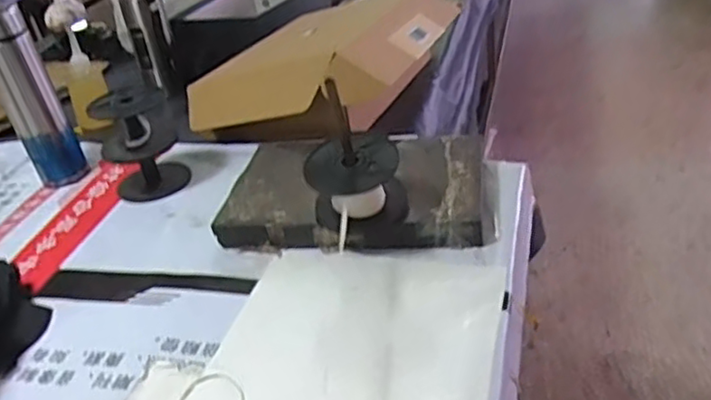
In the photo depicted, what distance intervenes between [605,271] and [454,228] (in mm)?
1236

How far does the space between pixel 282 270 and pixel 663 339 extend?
1186 millimetres

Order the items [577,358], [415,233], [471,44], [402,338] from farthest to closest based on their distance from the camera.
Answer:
[577,358]
[471,44]
[415,233]
[402,338]

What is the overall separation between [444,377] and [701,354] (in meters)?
1.188

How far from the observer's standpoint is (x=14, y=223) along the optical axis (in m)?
0.838

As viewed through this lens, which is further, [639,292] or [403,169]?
[639,292]

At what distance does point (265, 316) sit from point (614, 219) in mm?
1565

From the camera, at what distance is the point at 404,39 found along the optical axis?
93.3 centimetres

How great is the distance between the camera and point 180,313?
0.633 m

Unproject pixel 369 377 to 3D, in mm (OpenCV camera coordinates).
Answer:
(12, 147, 534)

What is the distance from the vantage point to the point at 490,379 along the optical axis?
1.694 ft

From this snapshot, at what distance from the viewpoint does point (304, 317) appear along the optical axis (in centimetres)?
60.1

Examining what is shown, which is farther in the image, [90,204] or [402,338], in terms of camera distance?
[90,204]

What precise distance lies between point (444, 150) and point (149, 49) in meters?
0.667

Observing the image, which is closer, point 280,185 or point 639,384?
point 280,185

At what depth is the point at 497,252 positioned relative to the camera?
64.7cm

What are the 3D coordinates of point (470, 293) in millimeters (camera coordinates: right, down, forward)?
(108, 87, 601)

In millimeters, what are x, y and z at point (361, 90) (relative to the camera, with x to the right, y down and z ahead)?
(8, -144, 845)

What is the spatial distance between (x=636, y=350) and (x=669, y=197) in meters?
0.623

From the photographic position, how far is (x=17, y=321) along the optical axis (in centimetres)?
64.3

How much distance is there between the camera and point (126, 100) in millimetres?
789

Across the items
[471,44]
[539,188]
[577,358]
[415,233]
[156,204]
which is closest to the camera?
[415,233]

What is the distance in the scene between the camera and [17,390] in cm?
58.0
